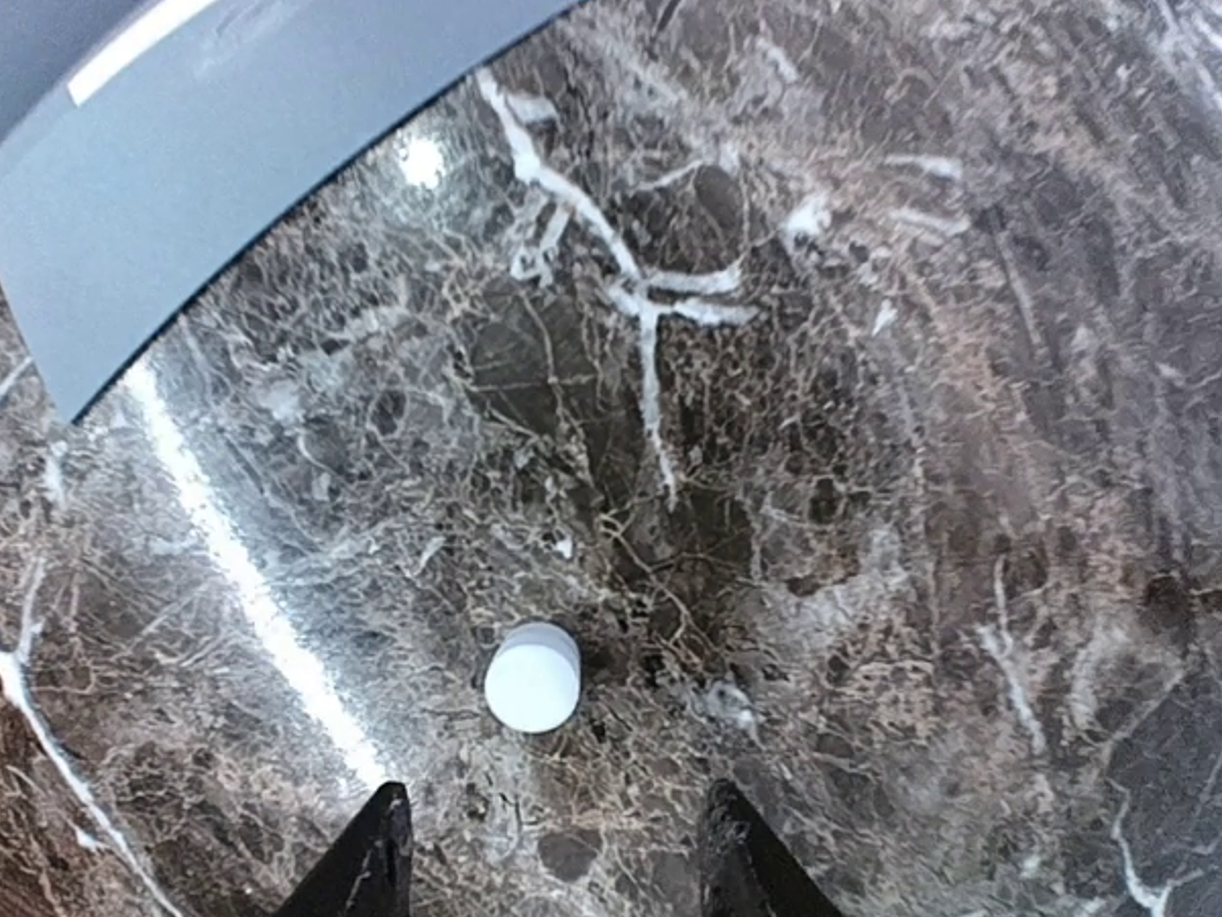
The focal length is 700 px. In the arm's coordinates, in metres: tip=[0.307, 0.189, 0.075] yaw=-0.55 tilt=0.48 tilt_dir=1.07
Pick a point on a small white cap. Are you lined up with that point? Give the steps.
Small white cap: at (534, 677)
Spot straight below the gripper: (562, 716)
Error right in the picture ≈ -0.007 m
Error up in the picture ≈ 0.009 m
Picture right, in the arm's axes = (cos(yaw), sin(yaw)) = (cos(-0.55), sin(-0.55)) = (0.853, -0.523)
Picture up, in the arm's axes = (-sin(yaw), cos(yaw)) = (0.523, 0.853)
Move = error right × picture right + error up × picture up = -0.007 × (0.853, -0.523) + 0.009 × (0.523, 0.853) = (-0.001, 0.011) m
New position = tip + move = (0.307, 0.189) + (-0.001, 0.011) = (0.306, 0.200) m
Length of the move = √((-0.001)² + 0.011²) = 0.011 m
Lined up (within 0.02 m)? 0.011 < 0.02, so yes
